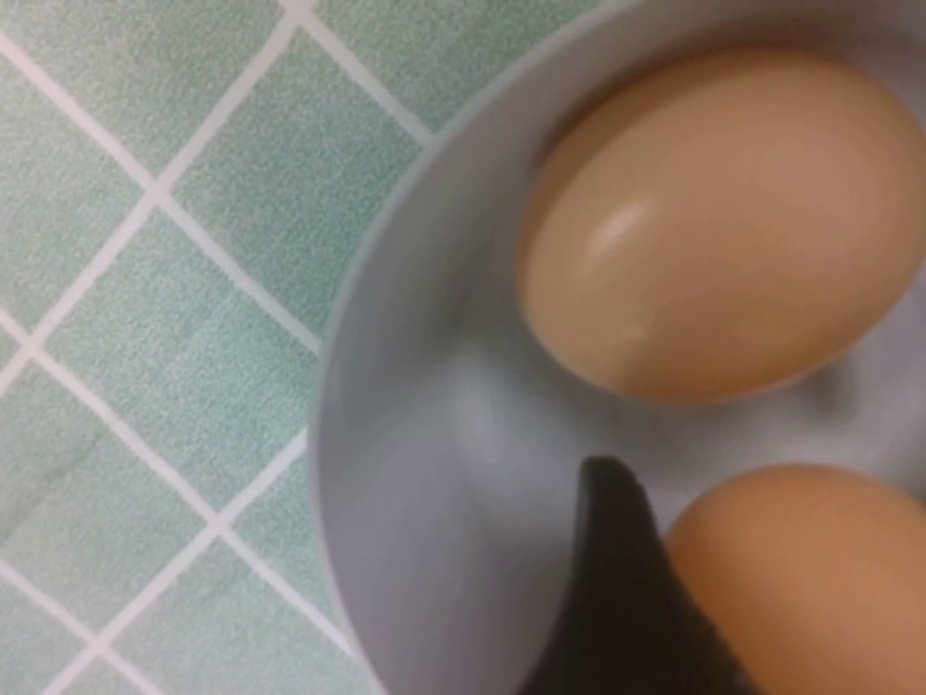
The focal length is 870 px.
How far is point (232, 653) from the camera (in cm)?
18.1
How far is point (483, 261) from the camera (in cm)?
13.5
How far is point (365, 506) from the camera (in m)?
0.126
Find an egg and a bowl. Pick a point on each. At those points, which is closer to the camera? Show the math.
Egg: at (725, 223), depth ≈ 10.1 cm
Bowl: at (452, 437), depth ≈ 14.9 cm
Compare the depths: 10.1 < 14.9
Closer: egg
